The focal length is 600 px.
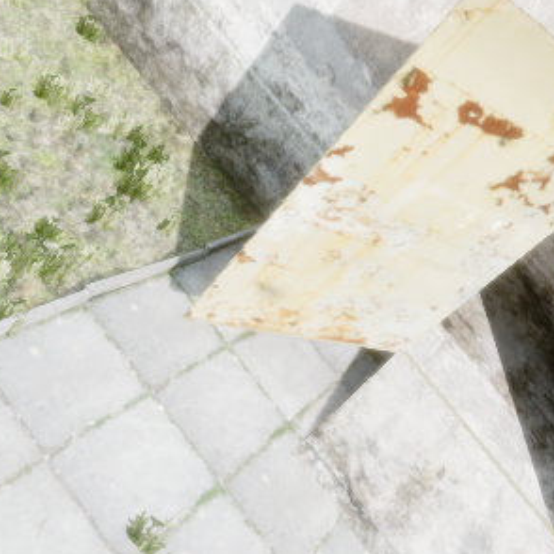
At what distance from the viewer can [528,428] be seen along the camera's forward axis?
25.6 ft

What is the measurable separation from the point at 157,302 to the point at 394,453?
9.60 feet

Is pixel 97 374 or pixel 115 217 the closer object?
pixel 97 374

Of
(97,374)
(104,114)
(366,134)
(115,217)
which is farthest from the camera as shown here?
(104,114)

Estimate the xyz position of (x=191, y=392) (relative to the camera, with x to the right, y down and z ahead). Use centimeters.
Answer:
(-72, 102, 592)

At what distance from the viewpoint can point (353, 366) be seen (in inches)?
287

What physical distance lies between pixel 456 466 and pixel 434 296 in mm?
2007

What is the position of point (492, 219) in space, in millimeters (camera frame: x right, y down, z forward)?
(2023, -542, 5336)

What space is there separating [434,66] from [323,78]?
3111mm

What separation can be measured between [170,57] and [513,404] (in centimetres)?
647

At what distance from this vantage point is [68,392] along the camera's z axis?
5329 mm

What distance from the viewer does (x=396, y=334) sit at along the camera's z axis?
6.81 meters

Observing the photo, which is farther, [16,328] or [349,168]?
[16,328]

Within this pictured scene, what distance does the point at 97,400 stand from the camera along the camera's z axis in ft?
17.8

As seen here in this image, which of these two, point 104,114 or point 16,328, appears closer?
point 16,328

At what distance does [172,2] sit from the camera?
25.2 ft

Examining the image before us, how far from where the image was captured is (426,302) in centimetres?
635

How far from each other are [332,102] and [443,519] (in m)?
4.69

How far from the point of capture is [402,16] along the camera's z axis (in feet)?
19.6

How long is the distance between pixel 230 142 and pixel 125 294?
264 centimetres

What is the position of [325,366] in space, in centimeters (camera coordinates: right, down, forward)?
(60, 99, 704)

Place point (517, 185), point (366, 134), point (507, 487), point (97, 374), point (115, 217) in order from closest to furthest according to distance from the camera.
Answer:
point (366, 134) → point (517, 185) → point (97, 374) → point (115, 217) → point (507, 487)

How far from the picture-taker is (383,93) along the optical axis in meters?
3.95
